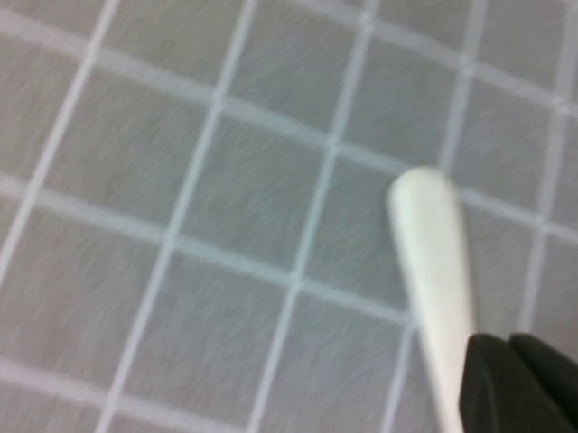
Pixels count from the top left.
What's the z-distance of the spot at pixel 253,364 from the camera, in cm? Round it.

16

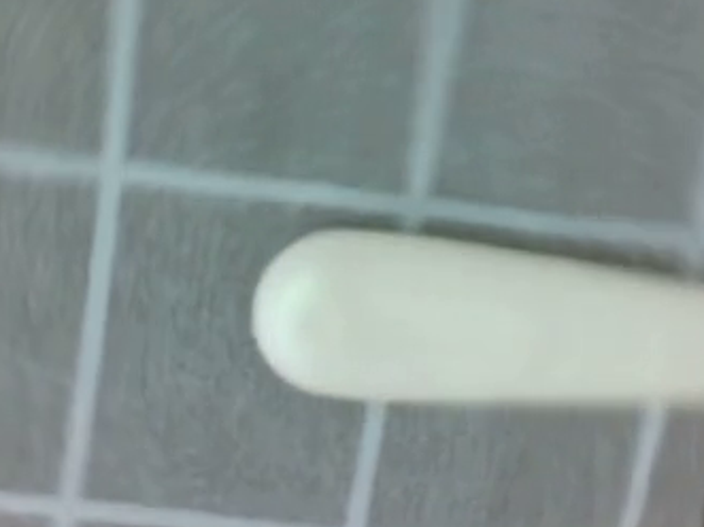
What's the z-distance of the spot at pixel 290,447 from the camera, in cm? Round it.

18

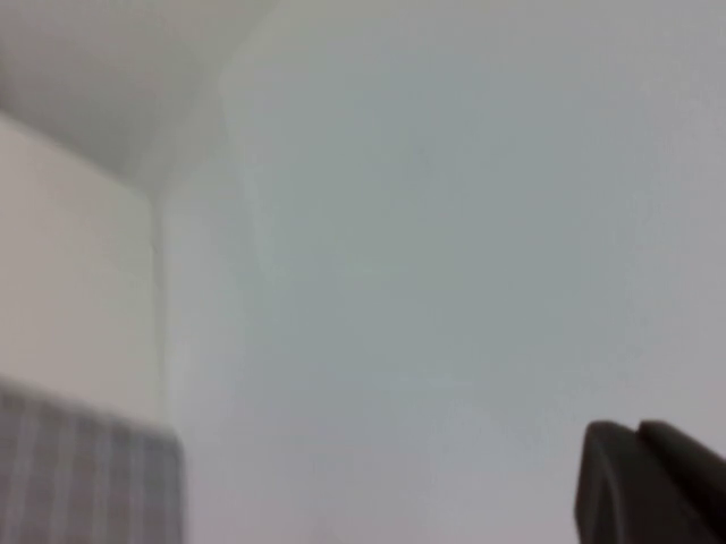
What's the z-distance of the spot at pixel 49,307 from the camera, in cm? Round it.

76

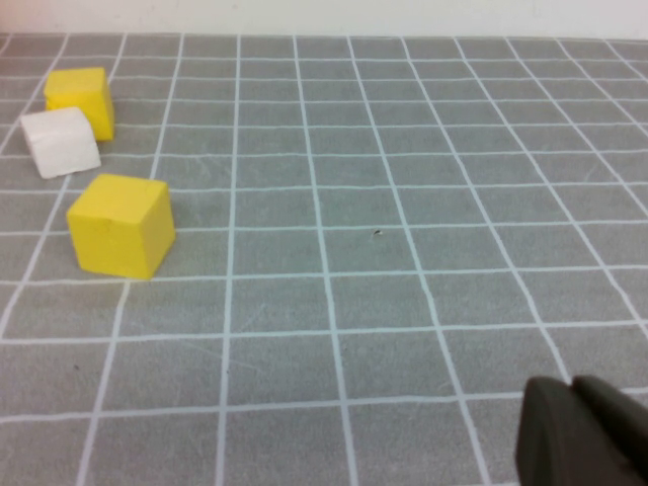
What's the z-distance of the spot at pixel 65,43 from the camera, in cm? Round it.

52

